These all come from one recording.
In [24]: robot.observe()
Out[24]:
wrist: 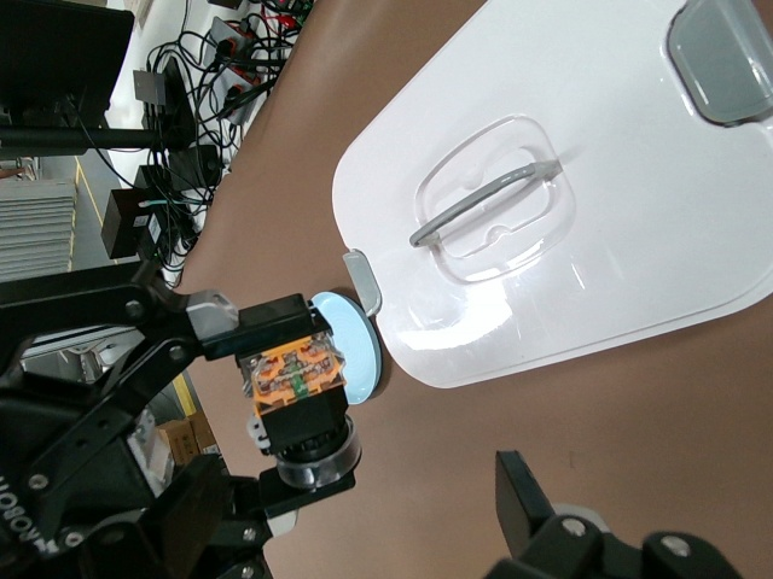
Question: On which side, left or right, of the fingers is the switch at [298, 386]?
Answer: left

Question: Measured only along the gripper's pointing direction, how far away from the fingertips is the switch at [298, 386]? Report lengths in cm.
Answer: 3.4

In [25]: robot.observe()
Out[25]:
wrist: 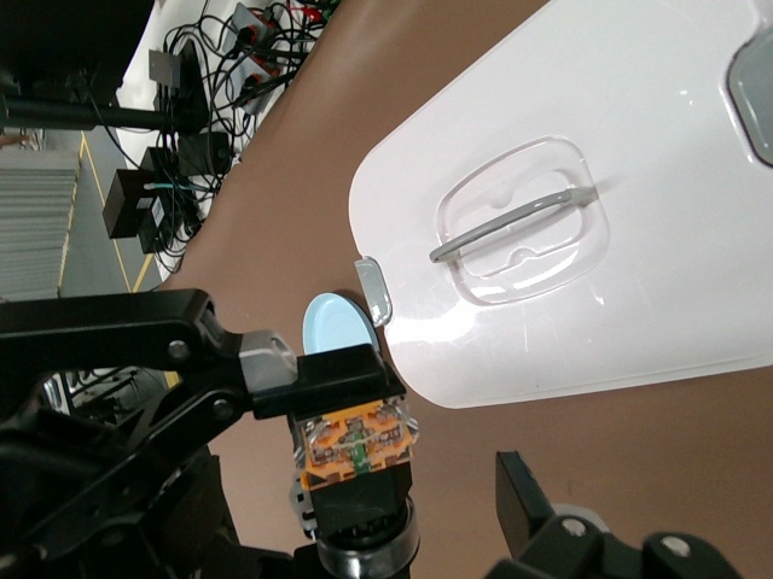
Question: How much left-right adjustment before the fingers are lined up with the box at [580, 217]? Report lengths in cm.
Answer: 13.2 to the right

